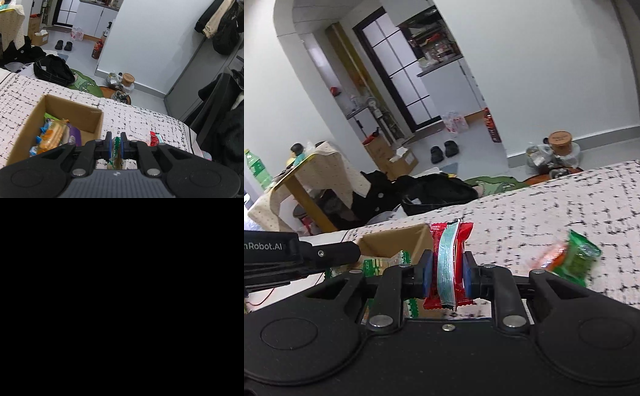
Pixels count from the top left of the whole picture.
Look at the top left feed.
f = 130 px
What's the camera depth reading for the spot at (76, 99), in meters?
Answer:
0.414 m
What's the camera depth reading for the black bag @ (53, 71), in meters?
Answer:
0.909 m
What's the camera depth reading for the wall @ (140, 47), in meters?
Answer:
1.220 m
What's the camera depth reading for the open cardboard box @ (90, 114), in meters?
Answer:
0.298 m
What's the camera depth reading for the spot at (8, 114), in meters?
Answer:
0.263 m
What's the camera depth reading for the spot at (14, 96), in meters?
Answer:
0.315 m
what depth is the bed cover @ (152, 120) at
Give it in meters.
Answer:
0.459 m
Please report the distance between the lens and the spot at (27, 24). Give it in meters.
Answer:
1.070 m
